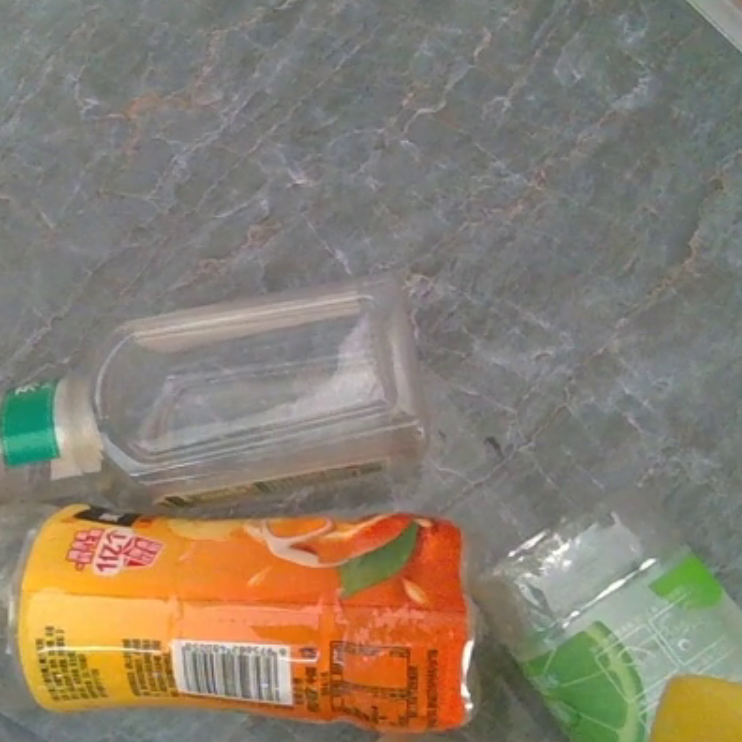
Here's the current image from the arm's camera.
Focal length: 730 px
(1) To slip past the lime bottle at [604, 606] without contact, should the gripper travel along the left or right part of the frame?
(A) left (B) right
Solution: (A)
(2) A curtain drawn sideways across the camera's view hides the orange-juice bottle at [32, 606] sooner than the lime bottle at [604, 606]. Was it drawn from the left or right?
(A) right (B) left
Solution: (B)
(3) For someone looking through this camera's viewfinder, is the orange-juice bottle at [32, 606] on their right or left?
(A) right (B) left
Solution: (B)
